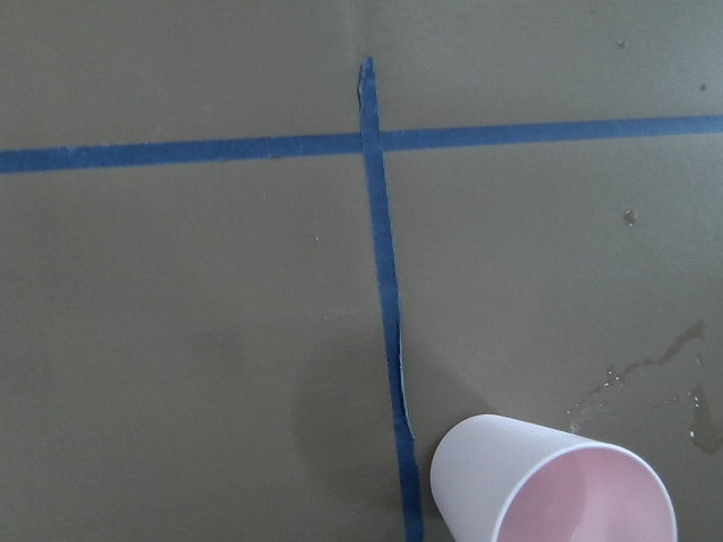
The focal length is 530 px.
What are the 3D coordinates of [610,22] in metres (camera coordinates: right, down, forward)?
(0.138, -0.140, 0.291)

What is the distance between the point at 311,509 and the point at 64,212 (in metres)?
0.172

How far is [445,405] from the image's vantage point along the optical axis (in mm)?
263

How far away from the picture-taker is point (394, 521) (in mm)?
255

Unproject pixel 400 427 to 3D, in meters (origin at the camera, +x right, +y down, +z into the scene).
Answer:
(0.019, 0.075, 0.257)

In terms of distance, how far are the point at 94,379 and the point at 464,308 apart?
0.174 meters

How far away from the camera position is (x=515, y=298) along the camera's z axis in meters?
0.273

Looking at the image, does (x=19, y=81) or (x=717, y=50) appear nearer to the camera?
(x=19, y=81)

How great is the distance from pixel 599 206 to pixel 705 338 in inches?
3.98

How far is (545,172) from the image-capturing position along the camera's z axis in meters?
0.279

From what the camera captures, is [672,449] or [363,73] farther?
[672,449]

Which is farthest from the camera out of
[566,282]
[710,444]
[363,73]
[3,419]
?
[710,444]

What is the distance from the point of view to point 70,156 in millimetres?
225

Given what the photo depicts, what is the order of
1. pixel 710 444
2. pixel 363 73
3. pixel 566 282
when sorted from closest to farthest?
pixel 363 73
pixel 566 282
pixel 710 444

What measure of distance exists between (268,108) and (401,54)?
7.3cm

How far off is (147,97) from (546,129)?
19.8 cm

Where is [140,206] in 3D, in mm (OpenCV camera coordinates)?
(-97, -30, 231)

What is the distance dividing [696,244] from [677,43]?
0.381 ft

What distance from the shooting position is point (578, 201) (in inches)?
11.14

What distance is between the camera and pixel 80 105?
22.6 centimetres

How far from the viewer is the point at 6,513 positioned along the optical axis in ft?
0.708

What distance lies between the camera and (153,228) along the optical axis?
0.232 metres
